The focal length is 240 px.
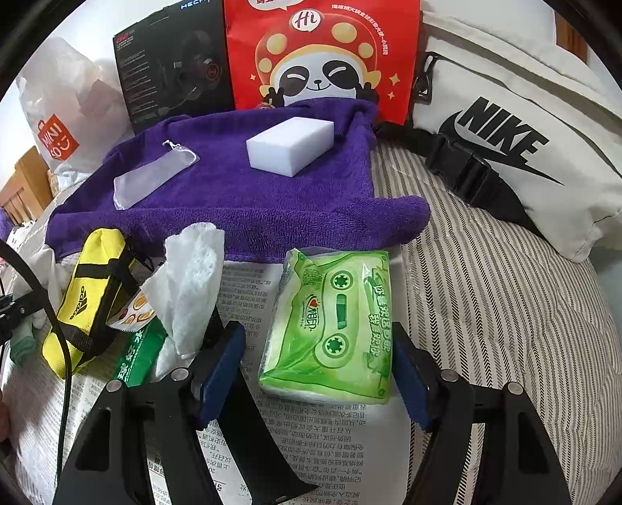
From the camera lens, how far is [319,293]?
0.10 meters

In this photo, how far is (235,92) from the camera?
0.27 meters

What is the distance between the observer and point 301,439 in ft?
0.27

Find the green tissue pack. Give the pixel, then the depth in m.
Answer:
(333, 323), 0.091 m

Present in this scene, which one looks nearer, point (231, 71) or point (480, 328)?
point (480, 328)

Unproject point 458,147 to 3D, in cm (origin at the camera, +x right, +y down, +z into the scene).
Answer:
(14.1, -10.3, 18.8)

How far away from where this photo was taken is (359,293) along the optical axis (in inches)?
3.88

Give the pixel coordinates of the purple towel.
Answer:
(237, 200)

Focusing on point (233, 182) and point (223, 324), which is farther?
point (233, 182)

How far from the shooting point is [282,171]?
0.676 feet

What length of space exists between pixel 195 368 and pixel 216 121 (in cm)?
30.6

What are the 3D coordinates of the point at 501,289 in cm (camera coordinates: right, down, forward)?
(13.2, 2.4, 13.0)

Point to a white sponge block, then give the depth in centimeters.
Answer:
(291, 145), 19.0 centimeters

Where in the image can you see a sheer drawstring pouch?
(150, 178)

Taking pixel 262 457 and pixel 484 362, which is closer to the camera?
pixel 262 457

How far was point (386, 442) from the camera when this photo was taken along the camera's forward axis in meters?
0.08

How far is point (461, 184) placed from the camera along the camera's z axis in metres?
0.19

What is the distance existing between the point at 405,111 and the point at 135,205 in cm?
32.4

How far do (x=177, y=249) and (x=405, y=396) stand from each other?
0.10m

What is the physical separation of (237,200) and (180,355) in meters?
0.13

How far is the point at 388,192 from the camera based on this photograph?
0.661 feet

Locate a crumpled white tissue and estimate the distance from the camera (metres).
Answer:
[190,284], 0.079 metres
